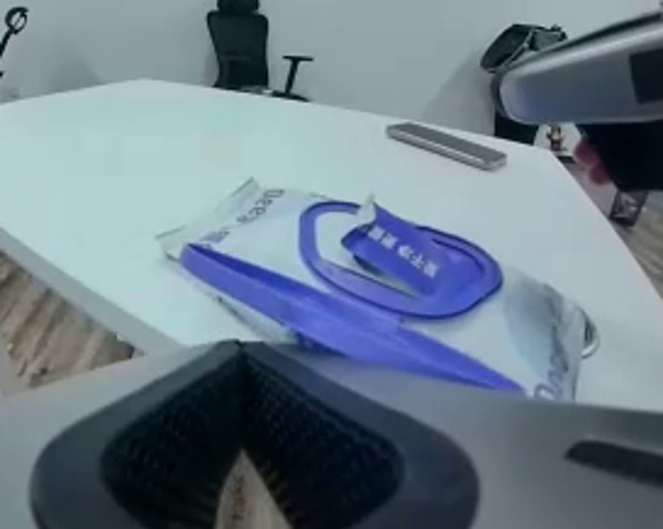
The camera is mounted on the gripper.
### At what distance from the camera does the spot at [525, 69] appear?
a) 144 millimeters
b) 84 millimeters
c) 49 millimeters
a

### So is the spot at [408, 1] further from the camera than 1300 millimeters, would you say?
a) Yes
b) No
a

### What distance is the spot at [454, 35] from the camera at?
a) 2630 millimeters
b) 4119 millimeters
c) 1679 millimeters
a

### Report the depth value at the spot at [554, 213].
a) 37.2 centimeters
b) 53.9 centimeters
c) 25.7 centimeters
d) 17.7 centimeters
a

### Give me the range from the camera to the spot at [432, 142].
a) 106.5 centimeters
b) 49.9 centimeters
b

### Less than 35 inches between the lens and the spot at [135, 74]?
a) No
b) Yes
a

